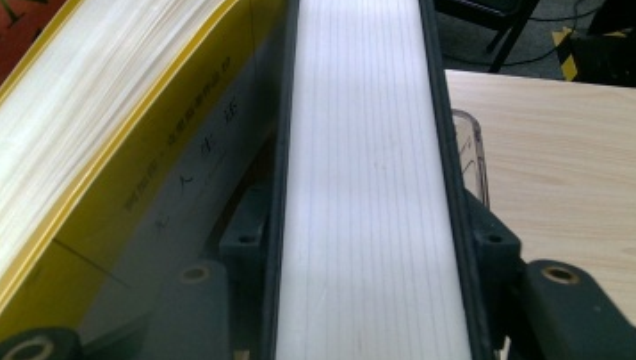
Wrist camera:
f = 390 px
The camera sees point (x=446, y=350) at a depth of 64 mm.
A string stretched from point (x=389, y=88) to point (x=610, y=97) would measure 384 mm.
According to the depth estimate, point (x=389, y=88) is 90 mm from the camera.
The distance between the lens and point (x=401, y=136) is 84 mm.
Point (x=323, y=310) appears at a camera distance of 67 mm.
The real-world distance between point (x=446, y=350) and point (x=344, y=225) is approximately 28 mm.
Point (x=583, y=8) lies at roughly 1420 mm from the camera.
